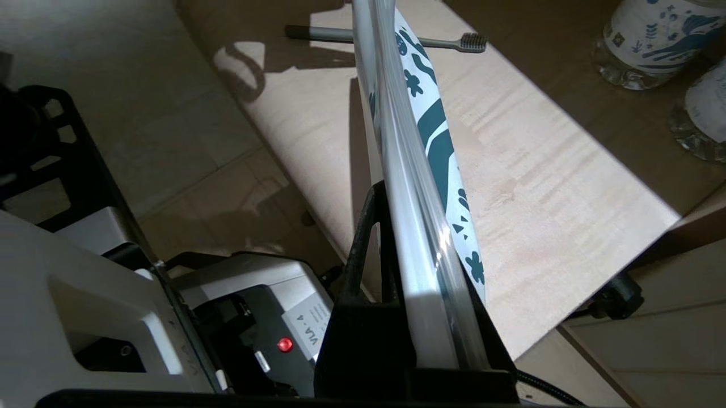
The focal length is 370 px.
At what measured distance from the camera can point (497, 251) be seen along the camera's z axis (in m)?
0.252

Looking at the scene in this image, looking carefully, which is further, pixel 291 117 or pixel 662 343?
pixel 662 343

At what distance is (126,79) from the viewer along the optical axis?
4.237 feet

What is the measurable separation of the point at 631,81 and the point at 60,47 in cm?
177.9

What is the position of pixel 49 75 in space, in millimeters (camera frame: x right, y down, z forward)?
(-1129, -461, 1310)

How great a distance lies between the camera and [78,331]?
0.278m

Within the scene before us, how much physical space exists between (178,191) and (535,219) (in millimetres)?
1094

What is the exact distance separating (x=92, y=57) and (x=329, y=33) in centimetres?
144.8

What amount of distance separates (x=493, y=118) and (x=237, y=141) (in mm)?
1019

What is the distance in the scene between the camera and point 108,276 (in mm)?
285

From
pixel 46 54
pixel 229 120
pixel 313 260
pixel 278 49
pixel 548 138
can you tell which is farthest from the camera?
pixel 46 54

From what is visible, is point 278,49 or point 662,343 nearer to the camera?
point 278,49

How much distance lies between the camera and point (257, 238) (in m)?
1.042

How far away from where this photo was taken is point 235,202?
3.575 ft

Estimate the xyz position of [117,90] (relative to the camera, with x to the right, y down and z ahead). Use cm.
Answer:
(-86.2, -39.6, 127.5)

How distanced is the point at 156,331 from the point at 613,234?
0.379 m

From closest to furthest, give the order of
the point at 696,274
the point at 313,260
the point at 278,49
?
1. the point at 278,49
2. the point at 696,274
3. the point at 313,260

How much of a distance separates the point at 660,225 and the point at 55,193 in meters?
0.594

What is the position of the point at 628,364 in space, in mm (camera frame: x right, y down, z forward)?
(579, 352, 796)

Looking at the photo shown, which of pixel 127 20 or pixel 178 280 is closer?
pixel 178 280

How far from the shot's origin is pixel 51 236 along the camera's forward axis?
23.6 cm

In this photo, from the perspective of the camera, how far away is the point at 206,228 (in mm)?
1061

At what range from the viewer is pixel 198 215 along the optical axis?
1.078m
